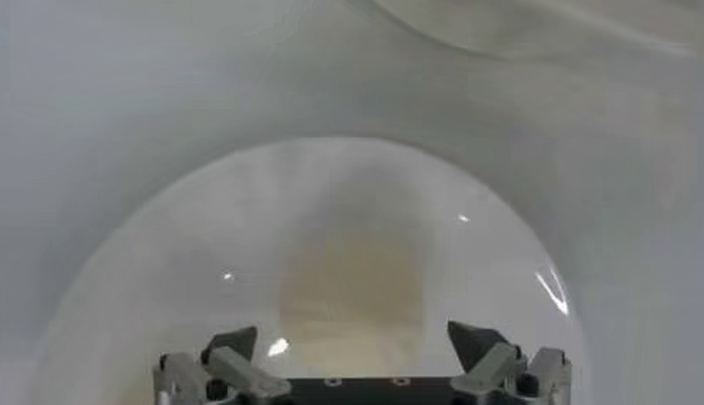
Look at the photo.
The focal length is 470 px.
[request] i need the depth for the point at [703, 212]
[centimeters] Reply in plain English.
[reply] The camera is 35.3 centimetres from the point at [703, 212].
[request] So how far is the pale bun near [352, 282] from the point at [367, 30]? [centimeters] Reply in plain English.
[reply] I get 14.7 centimetres.
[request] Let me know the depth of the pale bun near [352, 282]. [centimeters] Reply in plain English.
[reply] Roughly 26.6 centimetres from the viewpoint.
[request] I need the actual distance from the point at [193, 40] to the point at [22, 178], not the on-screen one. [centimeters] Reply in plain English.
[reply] Roughly 11.1 centimetres.
